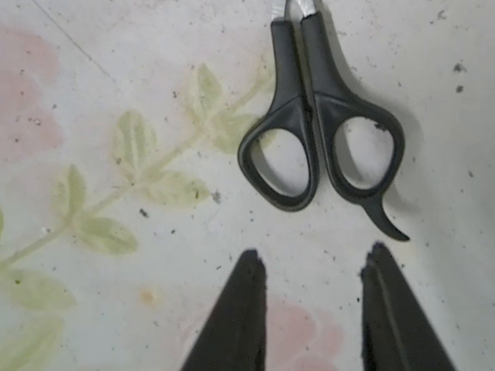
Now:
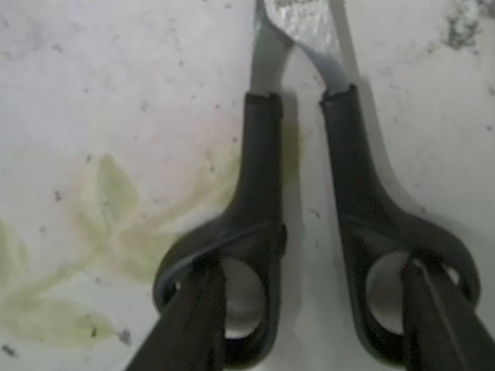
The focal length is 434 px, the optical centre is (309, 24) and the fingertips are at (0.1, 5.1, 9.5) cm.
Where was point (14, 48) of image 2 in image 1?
[151, 1]
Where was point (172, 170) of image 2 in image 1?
[241, 71]
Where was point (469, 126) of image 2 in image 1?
[419, 22]
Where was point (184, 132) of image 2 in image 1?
[247, 44]
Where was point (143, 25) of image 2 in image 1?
out of view
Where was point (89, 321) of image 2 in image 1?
[193, 185]
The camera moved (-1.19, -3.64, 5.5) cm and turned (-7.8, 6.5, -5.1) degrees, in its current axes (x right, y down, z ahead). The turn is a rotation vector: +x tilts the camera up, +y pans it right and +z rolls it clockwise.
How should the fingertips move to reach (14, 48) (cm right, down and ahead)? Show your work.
In image 1: (151, 1)
Lens distortion: small
Corrected for the turn = (151, 1) rotated by (7.8, -6.5, 5.1) degrees = (94, -79)
Parallax in y = -79 - 48 = -127 px
Pixels from centre = -79 - 24 = -103 px
Depth = (focal length * move down - pixels from centre * move ahead) / parallax = (434 * (-3.64) - (-103) * 5.5) / (-127) = (-1579.76 - (-566.5)) / (-127) = -1013.26 / (-127) = 8.0 cm
Right of the camera = (x - centre x) * depth / focal length = (14 - 309) * 8.0 / 434 = -5.4 cm
Down from the camera = (y - centre y) * depth / focal length = (48 - 24) * 8.0 / 434 = 0.4 cm
From the fingertips = (right, down, depth) - fingertips = (-5.4, 0.4, 8.0) - (0.1, 5.1, 9.5) = (-5.5, -4.7, -1.5) cm
Is that point where the fingertips would close? no
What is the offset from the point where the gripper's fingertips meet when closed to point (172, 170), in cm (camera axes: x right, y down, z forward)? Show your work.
In image 1: (241, 71)
Lens distortion: small
Corrected for the turn = (241, 71) rotated by (7.8, -6.5, 5.1) degrees = (188, 4)
Parallax in y = 4 - 170 = -166 px
Pixels from centre = 4 - 24 = -20 px
Depth = (focal length * move down - pixels from centre * move ahead) / parallax = (434 * (-3.64) - (-20) * 5.5) / (-166) = (-1579.76 - (-110)) / (-166) = -1469.76 / (-166) = 8.9 cm
Right of the camera ~ -2.8 cm
Down from the camera ~ 2.8 cm
From the fingertips = (right, down, depth) - fingertips = (-2.8, 2.8, 8.9) - (0.1, 5.1, 9.5) = (-2.9, -2.3, -0.6) cm
Is that point where the fingertips would close? no
